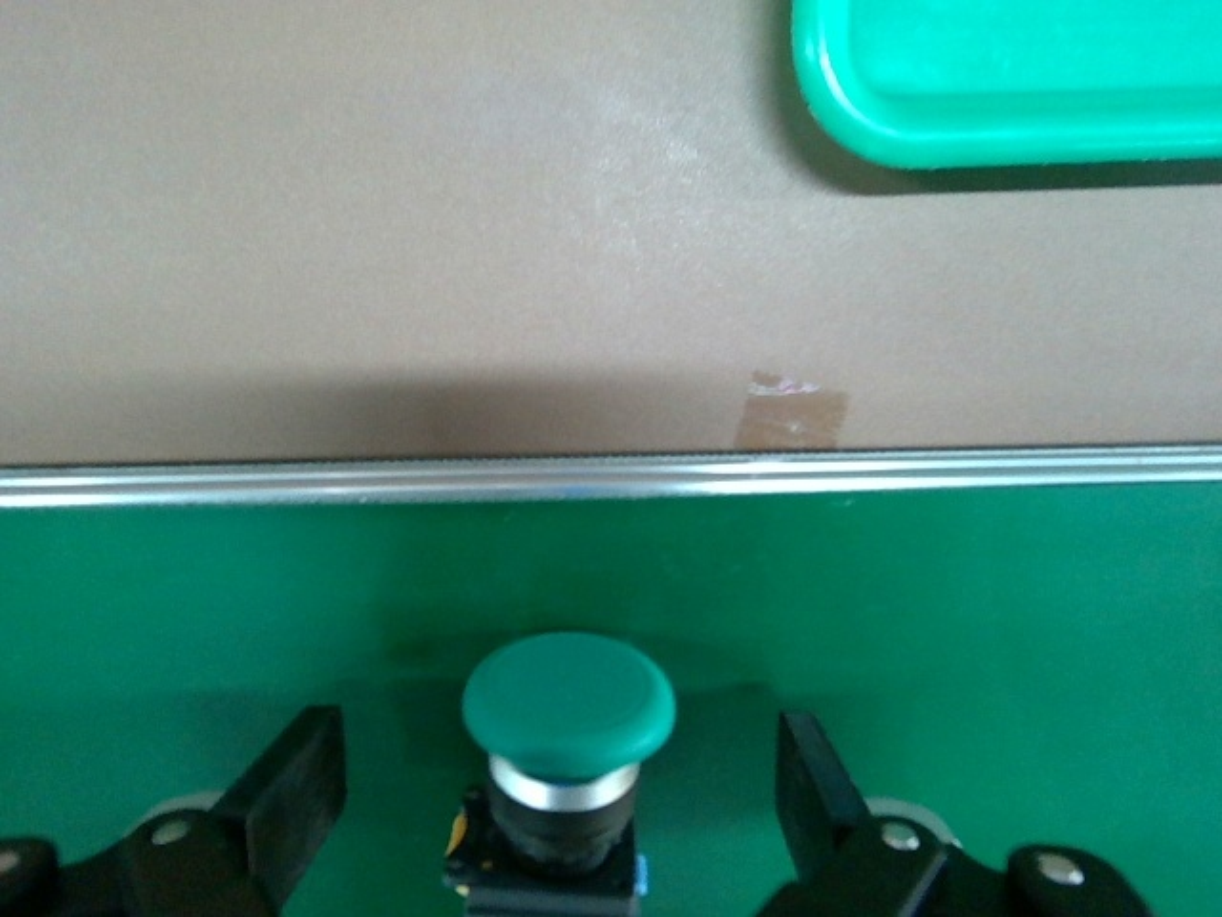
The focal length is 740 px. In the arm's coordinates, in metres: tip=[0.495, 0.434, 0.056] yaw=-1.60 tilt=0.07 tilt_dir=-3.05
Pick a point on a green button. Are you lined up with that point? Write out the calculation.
Green button: at (568, 703)
Going straight down, the gripper lands at: (567, 730)
Gap right in the image ≈ 0.001 m
Gap up in the image ≈ 0.022 m
Image right, in the arm's axes = (cos(yaw), sin(yaw)) = (cos(-1.60), sin(-1.60)) = (-0.029, -1.000)
Image up, in the arm's axes = (-sin(yaw), cos(yaw)) = (1.000, -0.029)
Move = gap right × image right + gap up × image up = 0.001 × (-0.029, -1.000) + 0.022 × (1.000, -0.029) = (0.022, -0.002) m
Goal = tip + move = (0.495, 0.434) + (0.022, -0.002) = (0.517, 0.432) m
Distance to move = √(0.022² + (-0.002)²) = 0.022 m
Lined up (within 0.02 m)? 0.022 ≥ 0.02, so no
